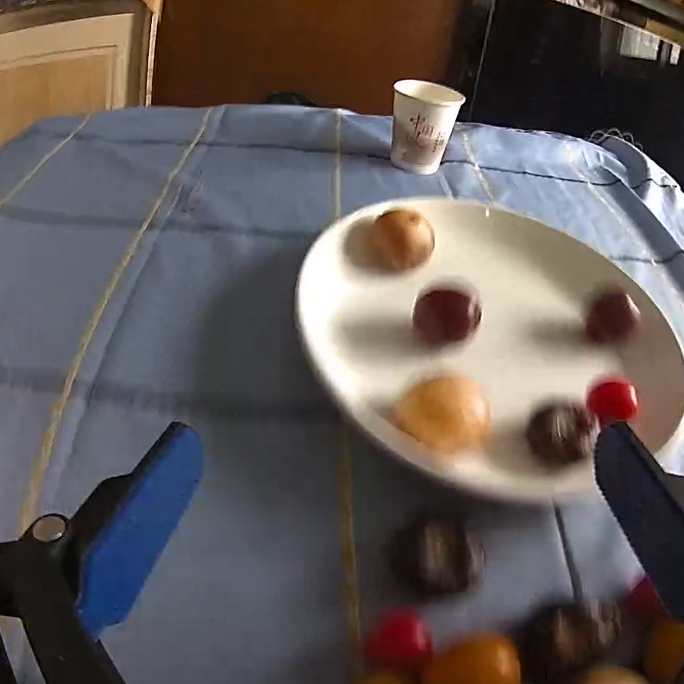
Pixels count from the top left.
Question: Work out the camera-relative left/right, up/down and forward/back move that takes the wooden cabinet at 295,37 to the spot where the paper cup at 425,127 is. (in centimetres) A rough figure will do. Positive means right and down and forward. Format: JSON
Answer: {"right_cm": 29, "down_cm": 50, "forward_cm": -65}

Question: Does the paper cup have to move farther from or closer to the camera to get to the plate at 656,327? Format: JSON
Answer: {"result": "closer"}

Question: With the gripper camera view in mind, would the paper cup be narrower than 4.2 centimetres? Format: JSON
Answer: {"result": false}

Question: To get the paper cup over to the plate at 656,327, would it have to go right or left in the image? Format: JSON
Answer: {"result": "right"}

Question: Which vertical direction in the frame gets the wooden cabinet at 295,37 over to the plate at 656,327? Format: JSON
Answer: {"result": "down"}

